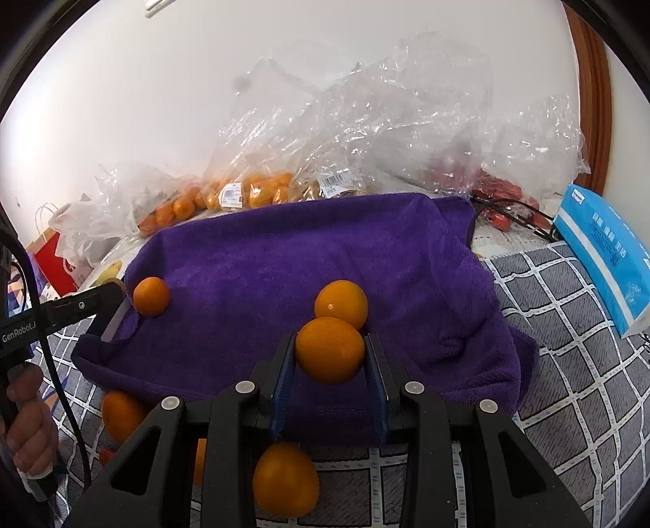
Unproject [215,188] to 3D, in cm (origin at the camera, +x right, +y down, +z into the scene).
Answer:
(-18.9, -14.7, 36.6)

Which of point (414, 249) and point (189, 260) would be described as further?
point (189, 260)

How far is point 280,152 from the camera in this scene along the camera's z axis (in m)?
0.32

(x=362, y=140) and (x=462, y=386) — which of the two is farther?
(x=362, y=140)

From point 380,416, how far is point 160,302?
0.21 metres

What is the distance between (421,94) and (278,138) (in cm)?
21.6

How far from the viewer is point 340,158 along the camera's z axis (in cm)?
26.7

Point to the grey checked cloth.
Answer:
(568, 365)

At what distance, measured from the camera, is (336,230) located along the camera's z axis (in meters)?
0.25

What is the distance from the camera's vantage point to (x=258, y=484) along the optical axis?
7.9 centimetres

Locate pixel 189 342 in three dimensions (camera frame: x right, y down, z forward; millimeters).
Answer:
(-111, 53, 172)

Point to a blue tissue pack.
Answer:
[605,251]

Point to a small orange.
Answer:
(150, 296)

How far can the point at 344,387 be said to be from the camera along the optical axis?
13.3 cm

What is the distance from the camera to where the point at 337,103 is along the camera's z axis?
0.892ft

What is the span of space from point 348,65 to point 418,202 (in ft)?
0.85

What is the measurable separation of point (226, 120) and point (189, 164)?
167 mm

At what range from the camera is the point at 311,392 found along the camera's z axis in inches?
5.23

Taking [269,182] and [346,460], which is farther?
[269,182]

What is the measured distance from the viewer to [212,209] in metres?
0.37
